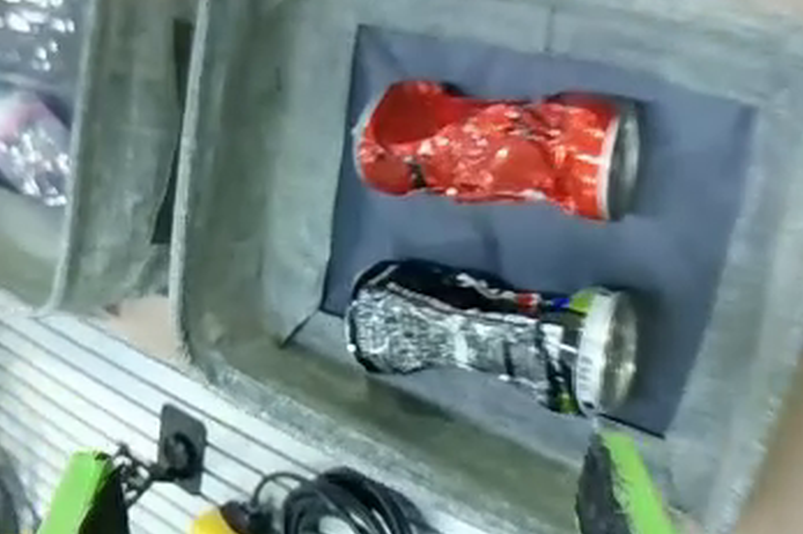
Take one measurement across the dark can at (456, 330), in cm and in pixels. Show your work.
Actual size: about 13.7 cm
Endpoints: (345, 314), (636, 358)
Size in pixels = sqrt((636 - 345)^2 + (358 - 314)^2) = 294 px
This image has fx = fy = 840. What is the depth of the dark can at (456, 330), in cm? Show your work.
Depth = focal length * actual size / size in pixels = 840 * 13.7 / 294 = 39.1 cm
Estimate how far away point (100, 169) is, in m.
0.43
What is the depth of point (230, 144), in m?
0.43
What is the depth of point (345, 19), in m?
0.42
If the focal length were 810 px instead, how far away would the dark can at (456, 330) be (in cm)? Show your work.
Depth = focal length * actual size / size in pixels = 810 * 13.7 / 294 = 37.7 cm
